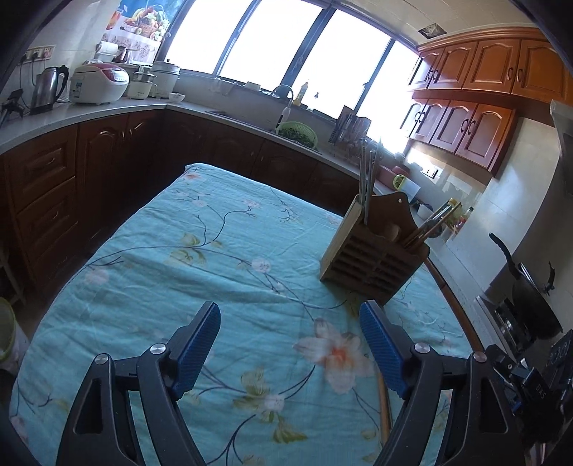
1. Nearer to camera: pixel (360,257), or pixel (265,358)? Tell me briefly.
Of pixel (265,358) and pixel (360,257), the one nearer the lens is pixel (265,358).
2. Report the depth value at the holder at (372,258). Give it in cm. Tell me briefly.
The holder at (372,258) lies at roughly 33.9 cm from the camera.
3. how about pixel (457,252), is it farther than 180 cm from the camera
no
